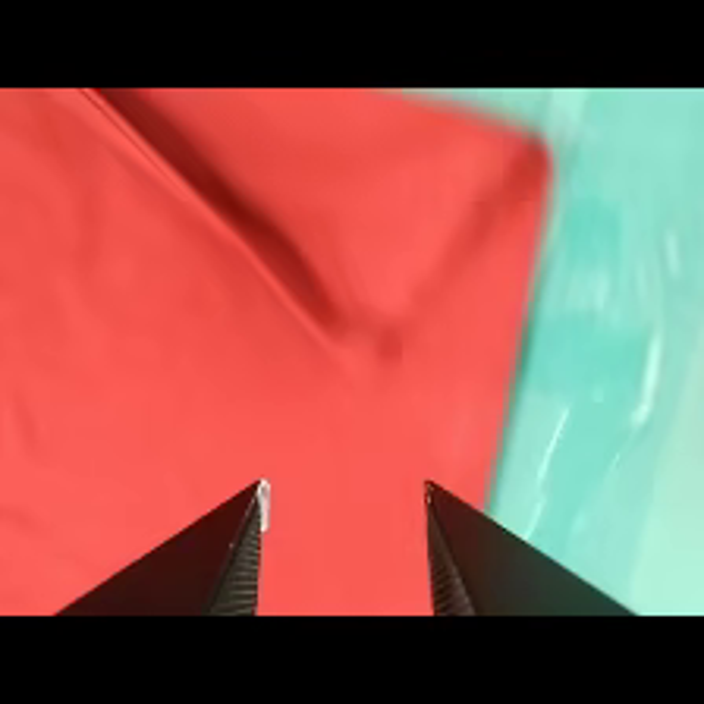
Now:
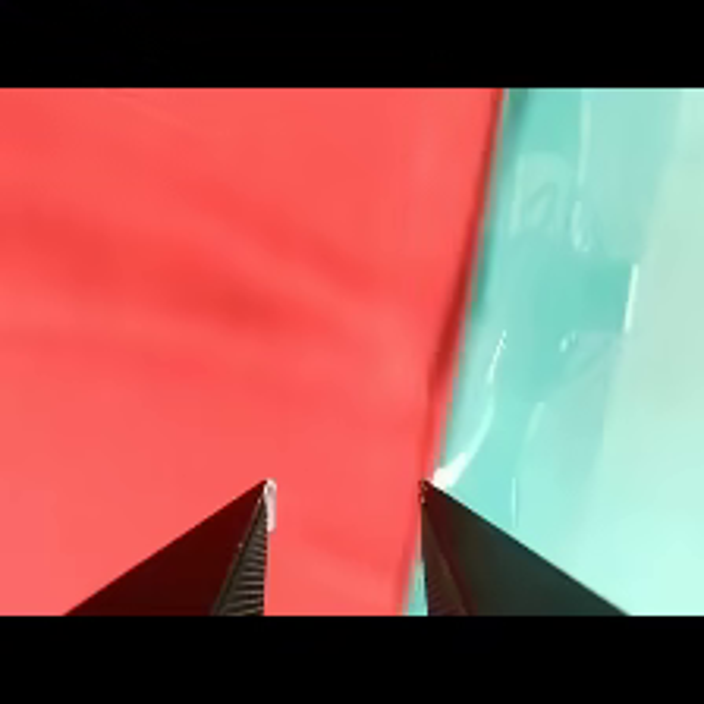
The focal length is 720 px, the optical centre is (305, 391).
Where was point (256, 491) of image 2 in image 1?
on the gripper
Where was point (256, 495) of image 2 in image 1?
on the gripper
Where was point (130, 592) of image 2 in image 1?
on the gripper
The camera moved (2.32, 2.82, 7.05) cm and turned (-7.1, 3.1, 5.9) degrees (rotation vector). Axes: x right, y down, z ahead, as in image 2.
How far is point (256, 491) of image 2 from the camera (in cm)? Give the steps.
Same point in image 1: it moves with the camera, so can't triangulate
Depth by eye: about 18.7 cm
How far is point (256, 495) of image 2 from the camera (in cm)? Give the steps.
Same point in image 1: it moves with the camera, so can't triangulate
Depth by eye: about 18.6 cm
